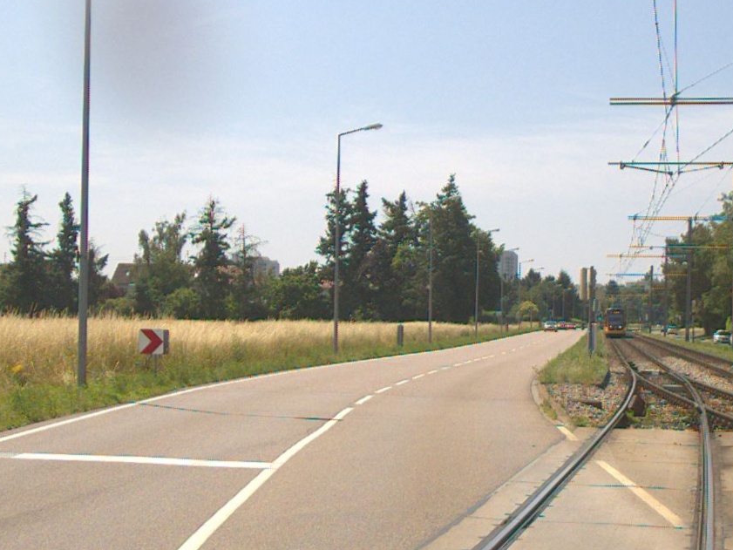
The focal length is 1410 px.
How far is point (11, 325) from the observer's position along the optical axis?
24.8 metres

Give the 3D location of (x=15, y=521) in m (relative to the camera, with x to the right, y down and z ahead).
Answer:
(-2.60, 1.74, 10.43)

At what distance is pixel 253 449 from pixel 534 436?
4.48m

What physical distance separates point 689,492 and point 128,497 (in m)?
5.10

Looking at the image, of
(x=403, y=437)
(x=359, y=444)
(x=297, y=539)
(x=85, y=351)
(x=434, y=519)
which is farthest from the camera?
(x=85, y=351)

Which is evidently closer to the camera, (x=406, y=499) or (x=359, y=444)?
(x=406, y=499)

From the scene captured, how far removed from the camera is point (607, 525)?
10.9 metres

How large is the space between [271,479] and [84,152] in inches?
492

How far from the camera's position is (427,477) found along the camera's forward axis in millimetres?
13767

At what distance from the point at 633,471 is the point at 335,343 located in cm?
3987

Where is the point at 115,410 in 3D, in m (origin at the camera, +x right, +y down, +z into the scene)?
(-3.86, 1.99, 21.71)

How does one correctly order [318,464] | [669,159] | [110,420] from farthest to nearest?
[669,159] → [110,420] → [318,464]

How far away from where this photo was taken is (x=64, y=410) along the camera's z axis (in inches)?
821

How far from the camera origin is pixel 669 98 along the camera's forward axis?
38175 millimetres

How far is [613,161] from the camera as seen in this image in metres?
38.6

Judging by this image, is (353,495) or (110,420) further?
(110,420)

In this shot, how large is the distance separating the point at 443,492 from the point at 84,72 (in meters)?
14.3

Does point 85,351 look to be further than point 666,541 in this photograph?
Yes

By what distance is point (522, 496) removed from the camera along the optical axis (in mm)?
12556

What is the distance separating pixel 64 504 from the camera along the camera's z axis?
11411 mm

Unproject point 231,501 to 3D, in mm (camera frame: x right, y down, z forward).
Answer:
(-1133, 1817, 11822)

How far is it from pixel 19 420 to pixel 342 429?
435 centimetres

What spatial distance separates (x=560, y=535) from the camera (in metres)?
10.3
